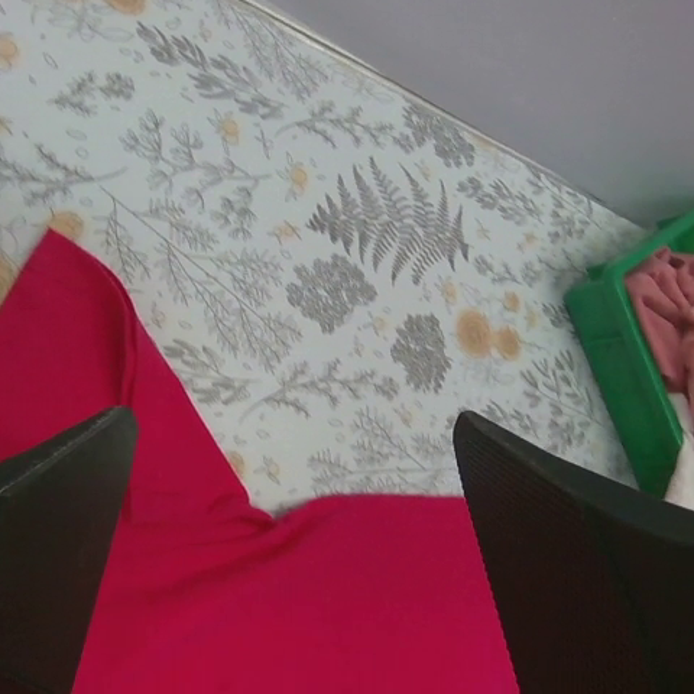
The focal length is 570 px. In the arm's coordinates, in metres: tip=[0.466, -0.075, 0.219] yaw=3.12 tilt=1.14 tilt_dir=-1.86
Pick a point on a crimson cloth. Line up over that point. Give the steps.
Crimson cloth: at (353, 593)
Spot straight below the gripper: (114, 441)
Offset right in the image ≈ 0.161 m
Offset up in the image ≈ -0.097 m
Image right, in the arm's axes = (cos(yaw), sin(yaw)) = (cos(3.12), sin(3.12)) = (-1.000, 0.022)
Image up, in the arm's axes = (-sin(yaw), cos(yaw)) = (-0.022, -1.000)
Move = offset right * image right + offset up * image up = 0.161 * (-1.000, 0.022) + (-0.097) * (-0.022, -1.000) = (-0.159, 0.101) m
Goal = tip + move = (0.466, -0.075) + (-0.159, 0.101) = (0.307, 0.026) m
Distance to move = sqrt((-0.159)^2 + 0.101^2) = 0.188 m
Lined up already (within 0.02 m)? 0.188 >= 0.02, so no
